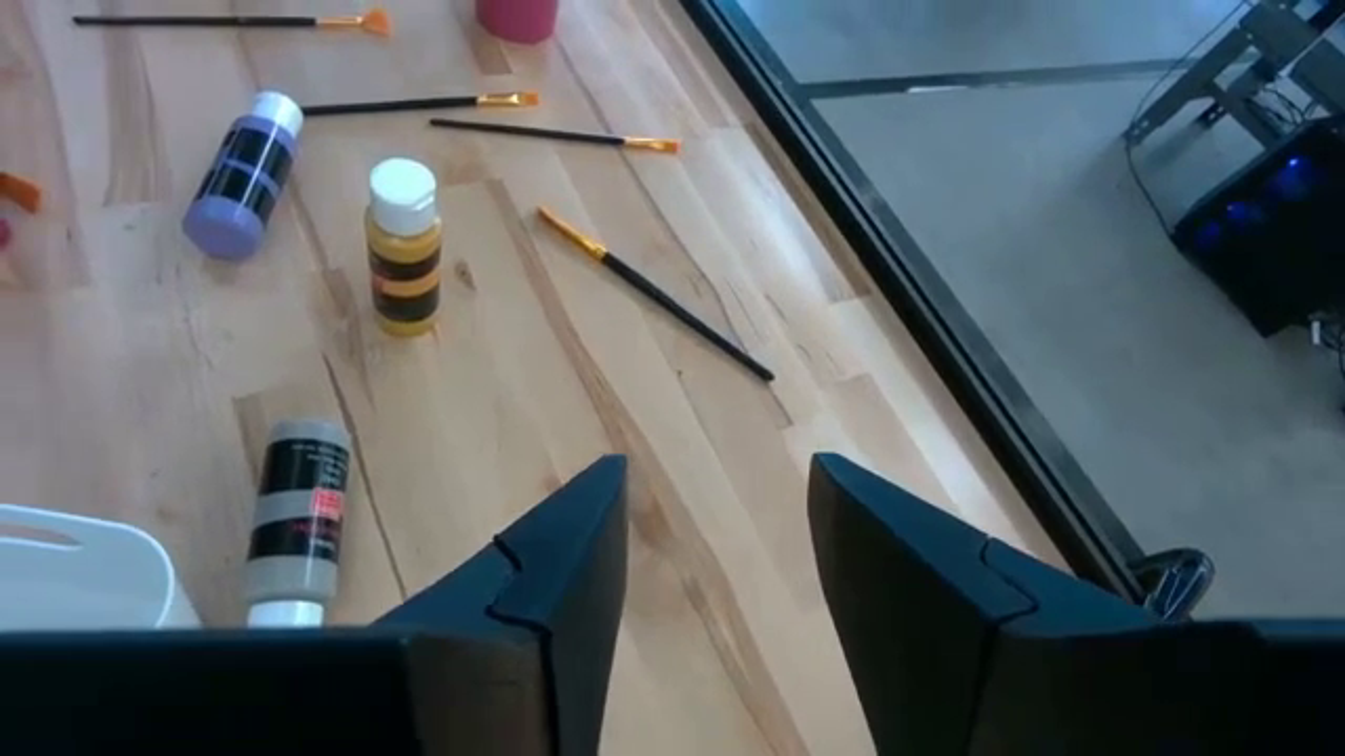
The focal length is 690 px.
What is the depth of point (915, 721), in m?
0.073
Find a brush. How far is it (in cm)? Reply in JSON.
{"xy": [637, 143], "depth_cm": 49.0}
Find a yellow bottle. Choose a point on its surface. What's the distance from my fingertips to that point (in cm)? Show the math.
Where the fingertips would meet: at (736, 488), depth ≈ 10.9 cm
Yellow bottle: at (404, 229), depth ≈ 29.9 cm
Forward = object depth − fingertip depth = 29.9 − 10.9 = 19.0 cm
Right of the fingertips ≈ -12.7 cm
Down from the fingertips ≈ -8.1 cm
Straight-line distance = √(forward² + right² + down²) = √(19.0² + (-12.7)² + (-8.1)²) = 24.2 cm
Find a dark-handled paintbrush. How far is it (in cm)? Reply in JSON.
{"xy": [627, 274], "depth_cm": 42.5}
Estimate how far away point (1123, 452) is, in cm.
170.4
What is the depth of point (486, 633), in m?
0.056
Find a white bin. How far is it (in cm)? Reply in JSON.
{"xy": [91, 584], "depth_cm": 25.0}
